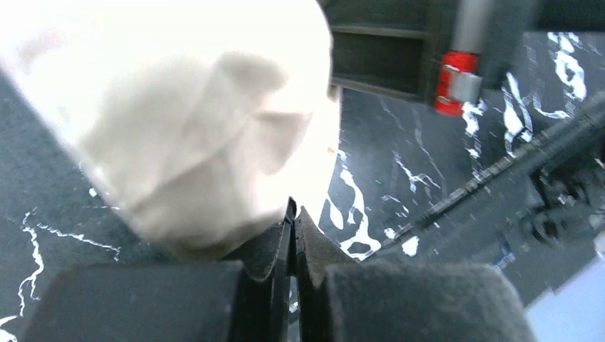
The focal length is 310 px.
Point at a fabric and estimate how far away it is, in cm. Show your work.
Pixel: (181, 96)
Opposite edges: (51, 129), (338, 128)
Size in the image = √((338 - 51)² + (129 - 128)²) = 287 px
True size ≈ 14.6 cm
Depth = focal length · true size / size in the image = 310 · 14.6 / 287 = 15.8 cm
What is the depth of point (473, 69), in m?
0.092
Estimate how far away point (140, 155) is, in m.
0.153
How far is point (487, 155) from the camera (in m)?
0.232
